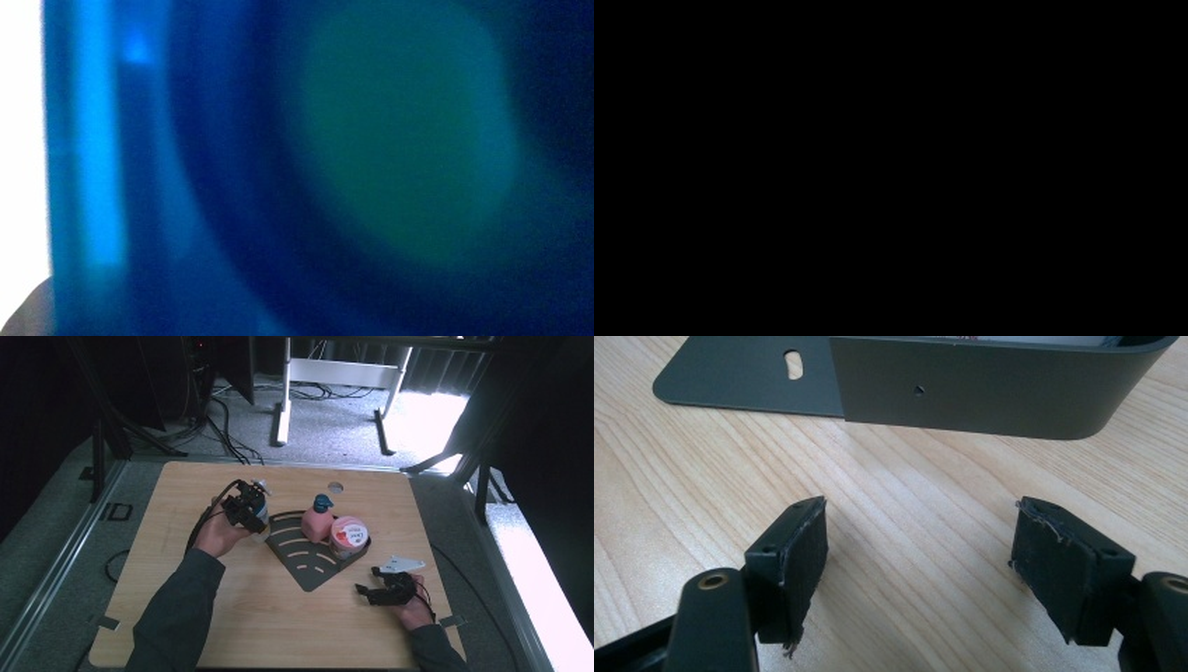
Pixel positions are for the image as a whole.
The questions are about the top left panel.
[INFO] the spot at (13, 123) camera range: 25.3 centimetres
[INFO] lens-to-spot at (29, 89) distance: 26.1 centimetres
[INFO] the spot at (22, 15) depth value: 26.7 centimetres
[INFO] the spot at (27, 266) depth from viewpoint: 23.5 centimetres
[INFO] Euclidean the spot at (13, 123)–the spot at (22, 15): 9.9 centimetres
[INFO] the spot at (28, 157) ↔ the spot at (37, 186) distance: 2.6 centimetres
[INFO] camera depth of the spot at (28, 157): 24.8 centimetres
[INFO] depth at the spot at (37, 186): 24.4 centimetres
